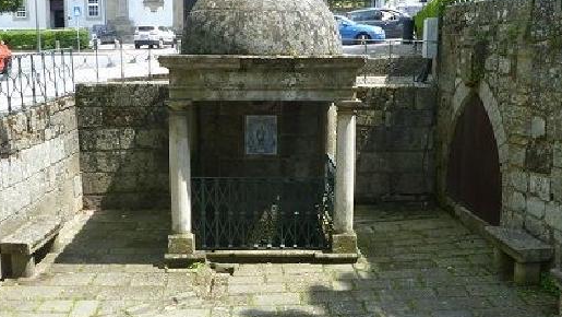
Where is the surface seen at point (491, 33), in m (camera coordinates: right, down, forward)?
(2.67, -1.58, 8.77)

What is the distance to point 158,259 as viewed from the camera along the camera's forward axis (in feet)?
26.9

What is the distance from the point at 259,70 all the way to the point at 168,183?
3.71 m

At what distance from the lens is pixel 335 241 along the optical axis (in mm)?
8111

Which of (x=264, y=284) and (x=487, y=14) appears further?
(x=487, y=14)

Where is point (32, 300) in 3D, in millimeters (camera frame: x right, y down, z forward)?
(-2565, 1456, 6913)

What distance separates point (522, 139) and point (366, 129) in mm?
3242

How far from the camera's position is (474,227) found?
936cm

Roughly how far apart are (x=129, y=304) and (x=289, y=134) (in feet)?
12.5

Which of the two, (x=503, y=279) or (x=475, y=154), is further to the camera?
(x=475, y=154)

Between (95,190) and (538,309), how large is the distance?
6798mm

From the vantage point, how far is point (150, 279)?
7.53m

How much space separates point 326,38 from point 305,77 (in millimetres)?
702

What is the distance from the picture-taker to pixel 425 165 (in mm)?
11050

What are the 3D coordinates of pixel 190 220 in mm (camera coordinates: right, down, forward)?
(-1083, 738, 8101)

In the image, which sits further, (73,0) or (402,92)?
(73,0)

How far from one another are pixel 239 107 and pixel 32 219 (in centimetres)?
310

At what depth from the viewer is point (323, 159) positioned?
30.9 feet

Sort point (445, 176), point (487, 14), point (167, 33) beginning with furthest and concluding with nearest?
point (167, 33)
point (445, 176)
point (487, 14)

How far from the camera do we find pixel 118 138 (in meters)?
10.5

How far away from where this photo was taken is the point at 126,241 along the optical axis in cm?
903

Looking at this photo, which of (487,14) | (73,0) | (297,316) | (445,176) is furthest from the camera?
(73,0)

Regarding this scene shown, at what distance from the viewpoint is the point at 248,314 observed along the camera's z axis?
6.56m
